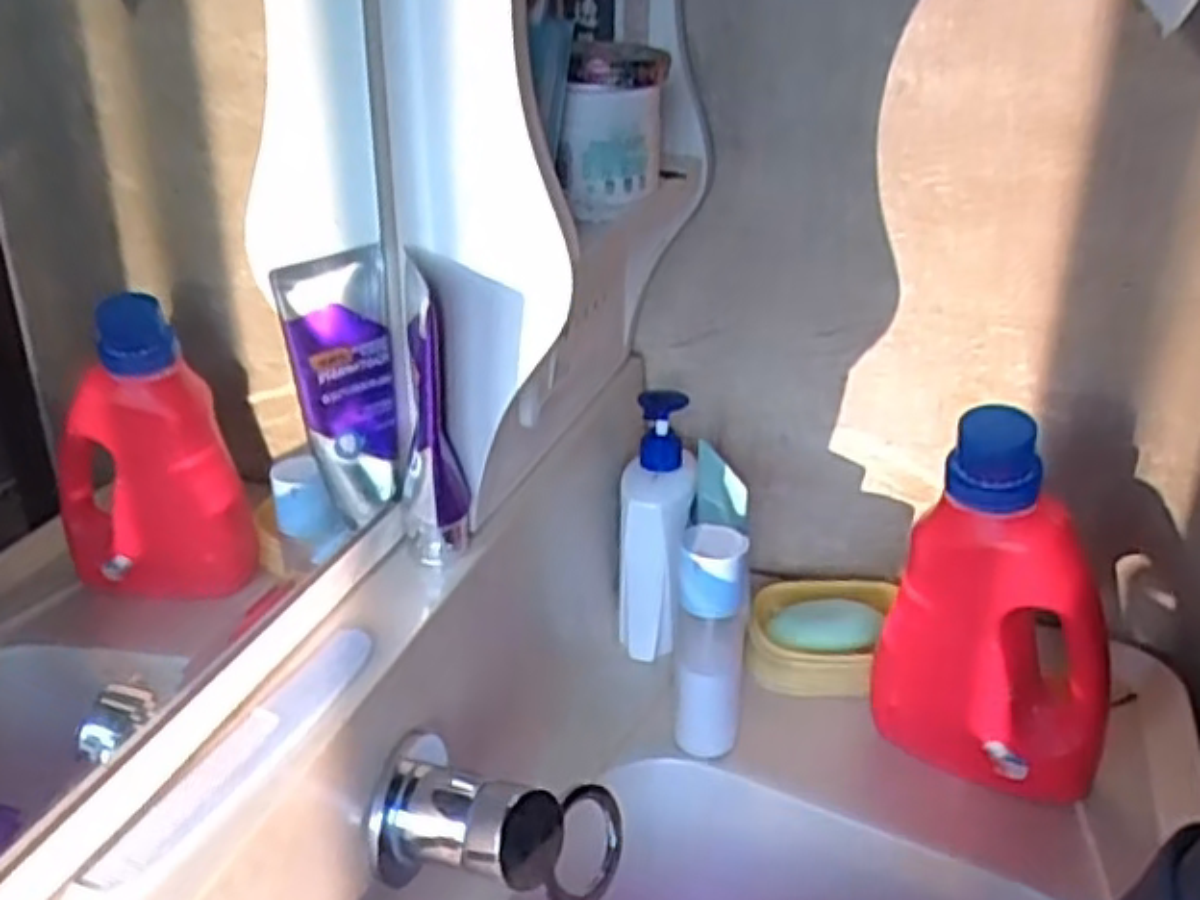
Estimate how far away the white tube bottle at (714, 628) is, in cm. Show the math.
Edge pixels: (716, 525), (704, 759)
Real size ≈ 15.2 cm
Size in the image = √((716 − 704)² + (759 − 525)²) = 234 px
Focal length ≈ 1110 px
Distance from the camera = focal length × real size / size in the image = 1110 × 15.2 / 234 = 72.1 cm
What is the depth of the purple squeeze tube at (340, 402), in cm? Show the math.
Edge pixels: (312, 259), (374, 517)
Real size ≈ 13.4 cm
Size in the image = √((374 − 312)² + (517 − 259)²) = 265 px
Distance from the camera = focal length × real size / size in the image = 1110 × 13.4 / 265 = 56.1 cm
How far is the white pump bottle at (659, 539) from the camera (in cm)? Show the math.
Edge pixels: (664, 389), (643, 661)
Real size ≈ 19.7 cm
Size in the image = √((664 − 643)² + (661 − 389)²) = 273 px
Distance from the camera = focal length × real size / size in the image = 1110 × 19.7 / 273 = 80.1 cm
